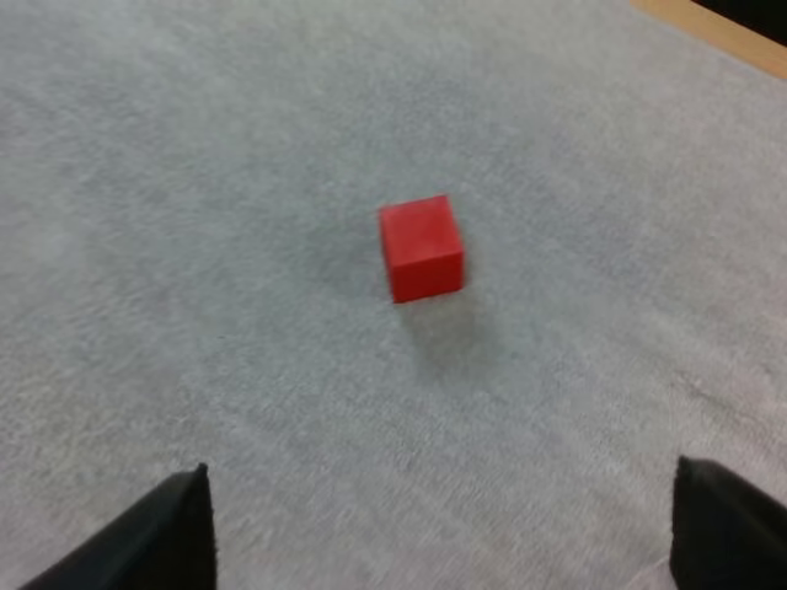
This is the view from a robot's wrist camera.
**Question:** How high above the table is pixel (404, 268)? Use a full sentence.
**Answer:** Relative to the table, the height of pixel (404, 268) is 0.034 metres.

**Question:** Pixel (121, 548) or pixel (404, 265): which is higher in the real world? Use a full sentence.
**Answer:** Of pixel (121, 548) and pixel (404, 265), pixel (121, 548) is higher.

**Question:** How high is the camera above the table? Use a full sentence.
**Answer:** The camera is 0.356 metres above the table.

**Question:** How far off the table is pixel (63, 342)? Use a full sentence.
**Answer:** Pixel (63, 342) is 0.000 metres above the table.

